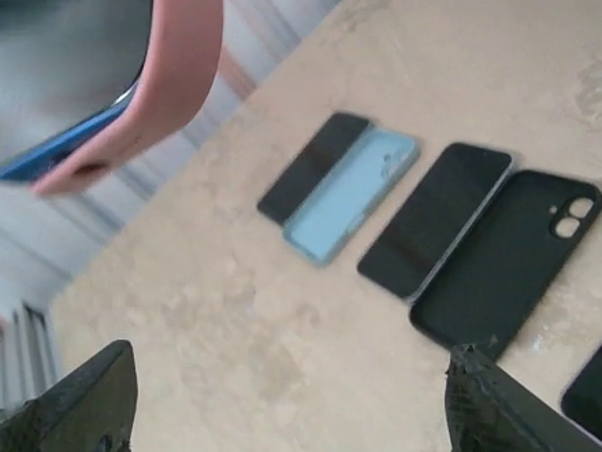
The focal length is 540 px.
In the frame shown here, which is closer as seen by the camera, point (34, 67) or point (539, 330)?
point (34, 67)

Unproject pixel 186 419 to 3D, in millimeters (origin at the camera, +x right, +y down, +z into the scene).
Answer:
(-99, 167, 477)

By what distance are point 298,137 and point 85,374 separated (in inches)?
22.58

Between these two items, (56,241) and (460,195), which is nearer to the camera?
(460,195)

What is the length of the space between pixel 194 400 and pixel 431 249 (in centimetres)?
24.5

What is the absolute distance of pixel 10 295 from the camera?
0.80 m

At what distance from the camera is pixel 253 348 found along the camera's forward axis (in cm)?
48.1

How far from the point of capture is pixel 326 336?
1.448ft

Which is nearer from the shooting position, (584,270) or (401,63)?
(584,270)

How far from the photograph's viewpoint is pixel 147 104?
0.252 ft

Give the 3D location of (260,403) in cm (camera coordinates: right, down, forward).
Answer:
(-3.2, 14.1, 44.1)

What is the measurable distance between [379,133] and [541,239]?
21.7 centimetres

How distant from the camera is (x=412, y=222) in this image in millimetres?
450

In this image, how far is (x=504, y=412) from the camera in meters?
0.07

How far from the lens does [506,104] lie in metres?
0.48

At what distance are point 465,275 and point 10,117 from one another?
1.127 feet

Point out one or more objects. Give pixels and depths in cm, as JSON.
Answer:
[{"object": "phone", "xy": [59, 0], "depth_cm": 9.9}]

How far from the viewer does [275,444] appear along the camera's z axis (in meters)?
0.41
